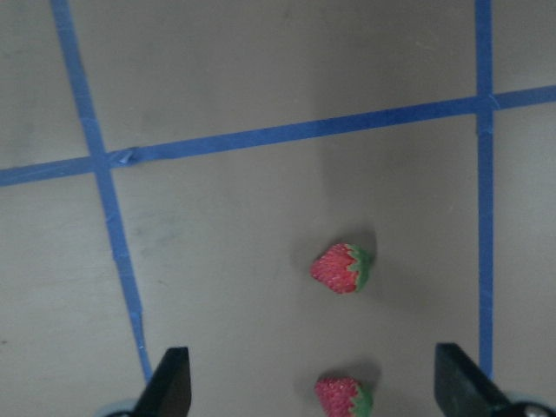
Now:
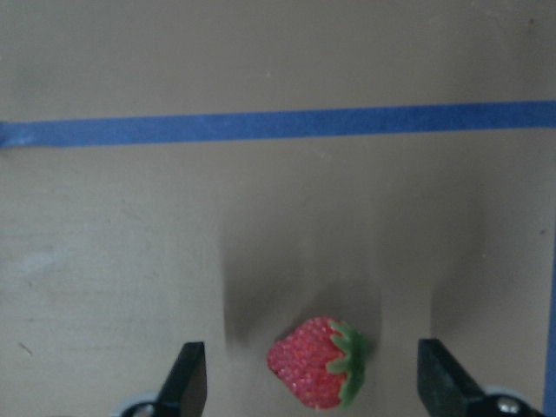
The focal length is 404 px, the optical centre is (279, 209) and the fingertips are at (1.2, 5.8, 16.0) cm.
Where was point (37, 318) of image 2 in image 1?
[168, 263]
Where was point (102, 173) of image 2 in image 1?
[200, 171]
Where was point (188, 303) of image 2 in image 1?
[260, 245]
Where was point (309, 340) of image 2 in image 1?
[335, 256]
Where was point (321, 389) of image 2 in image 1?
[345, 281]
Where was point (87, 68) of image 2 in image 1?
[185, 108]
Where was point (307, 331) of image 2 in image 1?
[333, 251]
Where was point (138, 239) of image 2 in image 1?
[226, 210]
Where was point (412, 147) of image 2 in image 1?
[386, 135]
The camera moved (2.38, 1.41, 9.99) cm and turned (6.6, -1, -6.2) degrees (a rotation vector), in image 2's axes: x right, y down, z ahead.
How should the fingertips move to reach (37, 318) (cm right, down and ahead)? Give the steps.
Match in image 1: (168, 263)
Lens distortion: small
Corrected for the turn = (168, 263) rotated by (-6.6, 1, 6.2) degrees = (166, 299)
Shift in x = 166 − 37 = 129 px
Pixels from centre = 166 − 279 = -113 px
Depth = (focal length × move right − pixels from centre × move ahead) ÷ shift = (404 × 2.38 − (-113) × 9.99) ÷ 129 = (961.52 − (-1128.87)) ÷ 129 = 2090.39 ÷ 129 = 16.2 cm
Right of the camera = (x − centre x) × depth ÷ focal length = (37 − 279) × 16.2 ÷ 404 = -9.7 cm
Down from the camera = (y − centre y) × depth ÷ focal length = (318 − 209) × 16.2 ÷ 404 = 4.4 cm
Offset = (right, down, depth) − fingertips = (-9.7, 4.4, 16.2) − (1.2, 5.8, 16.0) = (-10.9, -1.4, 0.2) cm
Between the fingers? no
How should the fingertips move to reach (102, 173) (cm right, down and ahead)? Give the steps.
Match in image 1: (200, 171)
Lens distortion: small
Corrected for the turn = (200, 171) rotated by (-6.6, 1, 6.2) degrees = (210, 210)
Shift in x = 210 − 102 = 108 px
Pixels from centre = 210 − 279 = -69 px
Depth = (focal length × move right − pixels from centre × move ahead) ÷ shift = (404 × 2.38 − (-69) × 9.99) ÷ 108 = (961.52 − (-689.31)) ÷ 108 = 1650.83 ÷ 108 = 15.3 cm
Right of the camera = (x − centre x) × depth ÷ focal length = (102 − 279) × 15.3 ÷ 404 = -6.7 cm
Down from the camera = (y − centre y) × depth ÷ focal length = (173 − 209) × 15.3 ÷ 404 = -1.4 cm
Offset = (right, down, depth) − fingertips = (-6.7, -1.4, 15.3) − (1.2, 5.8, 16.0) = (-7.9, -7.2, -0.7) cm
Between the fingers? no
